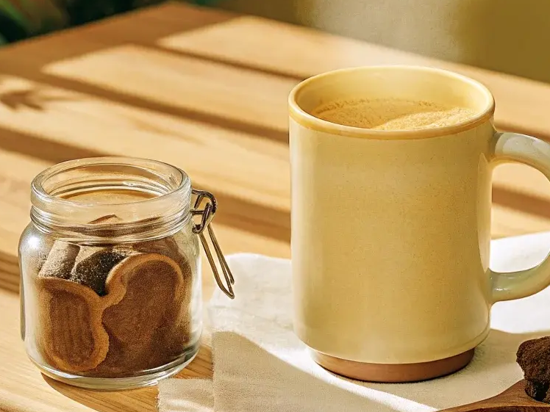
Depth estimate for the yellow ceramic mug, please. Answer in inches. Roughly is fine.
Around 23 inches
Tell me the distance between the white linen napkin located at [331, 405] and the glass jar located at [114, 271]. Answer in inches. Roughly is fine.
Around 4 inches
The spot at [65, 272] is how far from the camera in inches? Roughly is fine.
Around 23 inches
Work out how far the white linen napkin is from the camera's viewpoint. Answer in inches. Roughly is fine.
Around 23 inches
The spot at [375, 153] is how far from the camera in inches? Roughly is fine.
Around 22 inches
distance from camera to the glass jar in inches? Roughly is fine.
Around 23 inches
